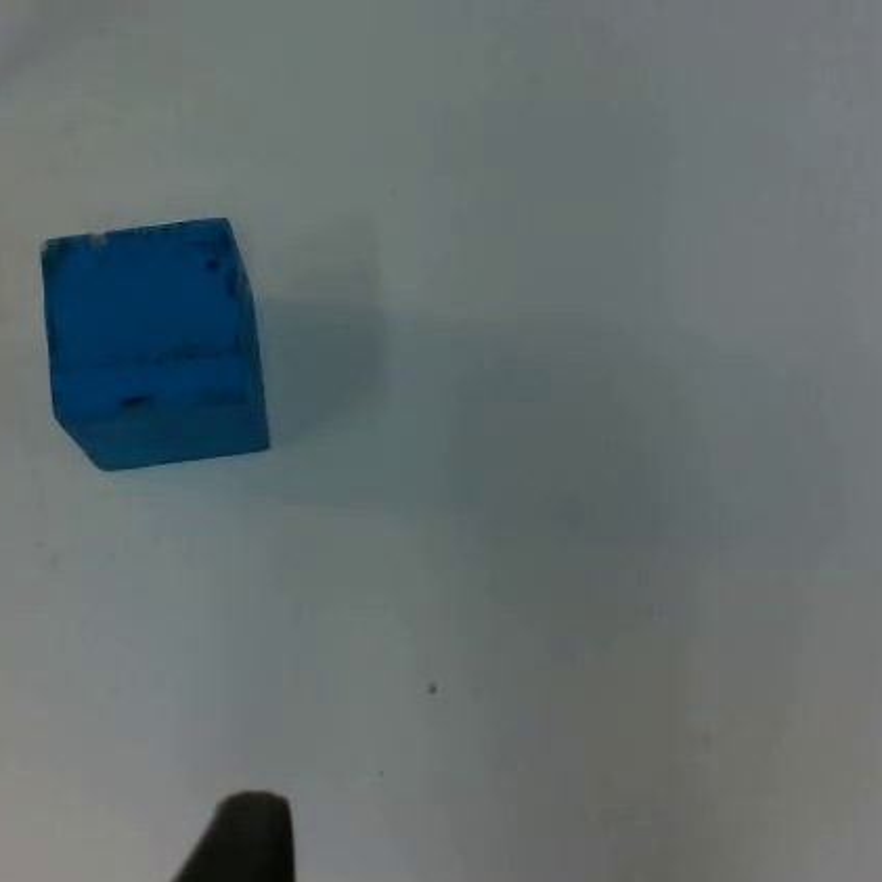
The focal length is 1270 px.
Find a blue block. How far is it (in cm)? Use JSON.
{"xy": [151, 315], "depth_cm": 32.2}
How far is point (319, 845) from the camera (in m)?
0.34
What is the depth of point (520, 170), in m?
0.39
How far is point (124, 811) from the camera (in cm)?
34.3
